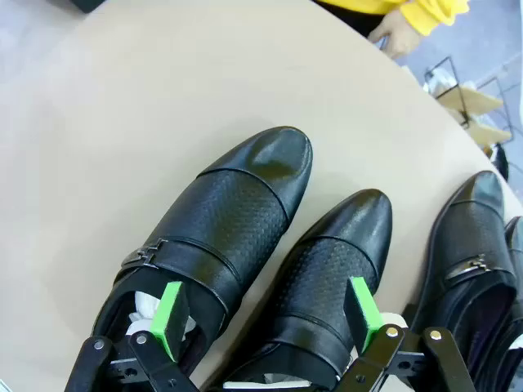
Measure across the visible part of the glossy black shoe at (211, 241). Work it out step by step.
Real size ≈ 8.1 cm
Edge pixels: (166, 214), (259, 271)
Size in pixels = √((259 − 166)² + (271 − 214)²) = 109 px
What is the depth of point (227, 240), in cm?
19.4
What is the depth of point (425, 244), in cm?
28.9
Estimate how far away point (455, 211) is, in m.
0.277
